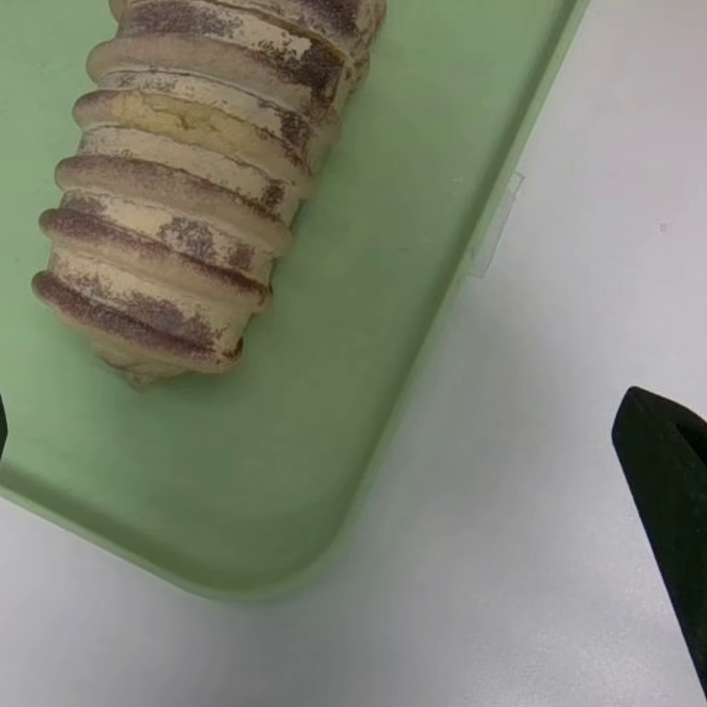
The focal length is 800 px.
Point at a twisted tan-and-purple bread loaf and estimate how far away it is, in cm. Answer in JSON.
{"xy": [227, 75], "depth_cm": 19.2}
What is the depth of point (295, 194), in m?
0.204
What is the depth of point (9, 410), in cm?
24.0
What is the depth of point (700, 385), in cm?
20.5
